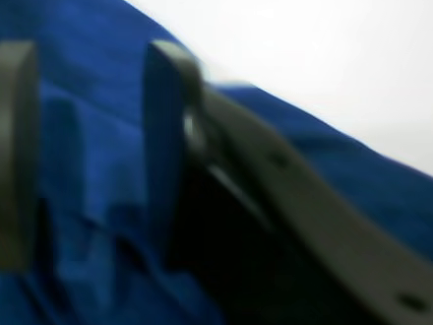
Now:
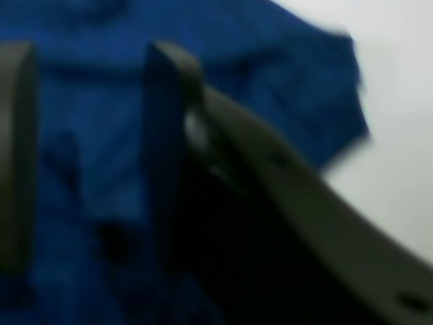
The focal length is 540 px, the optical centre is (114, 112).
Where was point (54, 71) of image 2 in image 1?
hidden
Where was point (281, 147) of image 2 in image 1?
on the gripper
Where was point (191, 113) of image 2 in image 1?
on the gripper
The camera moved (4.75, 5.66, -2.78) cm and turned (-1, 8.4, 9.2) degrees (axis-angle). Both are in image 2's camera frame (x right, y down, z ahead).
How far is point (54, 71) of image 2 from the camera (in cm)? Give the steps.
Same point in image 1: hidden, so can't triangulate
Estimated depth ~ 19.7 cm
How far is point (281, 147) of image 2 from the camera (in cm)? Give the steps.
Same point in image 1: it moves with the camera, so can't triangulate
Estimated depth ~ 8.6 cm
